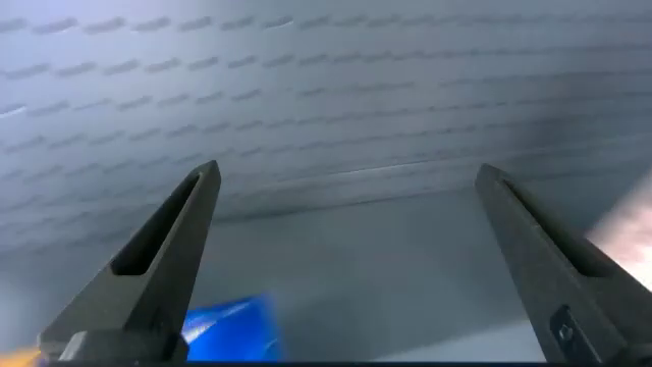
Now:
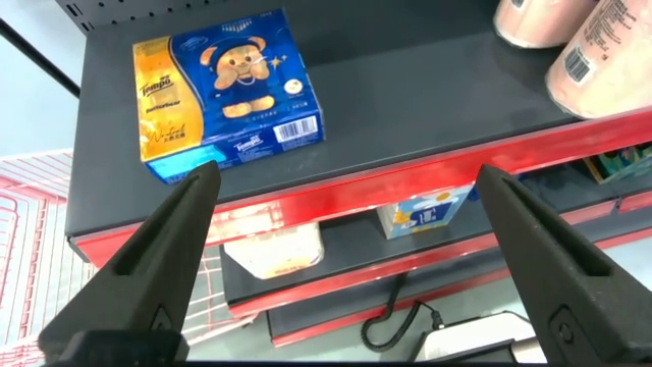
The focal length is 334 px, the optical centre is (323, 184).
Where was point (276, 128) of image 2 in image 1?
out of view
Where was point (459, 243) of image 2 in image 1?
out of view
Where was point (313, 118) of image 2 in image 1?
out of view
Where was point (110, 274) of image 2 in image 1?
on the gripper
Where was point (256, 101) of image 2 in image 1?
out of view
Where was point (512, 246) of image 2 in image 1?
on the gripper
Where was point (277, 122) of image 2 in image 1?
out of view
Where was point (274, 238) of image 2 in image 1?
out of view
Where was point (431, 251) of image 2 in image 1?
out of view
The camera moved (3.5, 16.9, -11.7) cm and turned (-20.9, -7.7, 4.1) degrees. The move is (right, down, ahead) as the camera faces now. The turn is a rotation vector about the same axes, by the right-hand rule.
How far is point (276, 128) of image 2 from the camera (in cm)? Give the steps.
Match in image 1: out of view, so can't triangulate
Depth: about 29.0 cm
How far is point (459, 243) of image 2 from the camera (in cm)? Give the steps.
Match in image 1: out of view, so can't triangulate
Depth: about 70.5 cm
